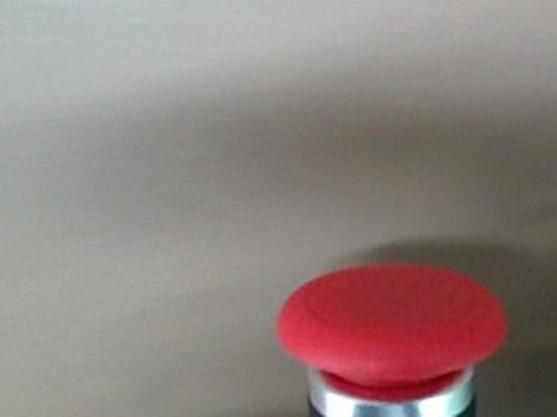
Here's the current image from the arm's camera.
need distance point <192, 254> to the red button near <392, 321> 0.069m
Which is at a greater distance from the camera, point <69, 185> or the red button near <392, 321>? point <69, 185>
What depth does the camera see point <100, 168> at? 0.190m
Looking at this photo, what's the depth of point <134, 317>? 0.197m
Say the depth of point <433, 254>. 0.191m
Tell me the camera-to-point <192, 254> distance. 0.193m
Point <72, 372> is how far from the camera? 0.200m
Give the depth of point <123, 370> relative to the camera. 0.199m
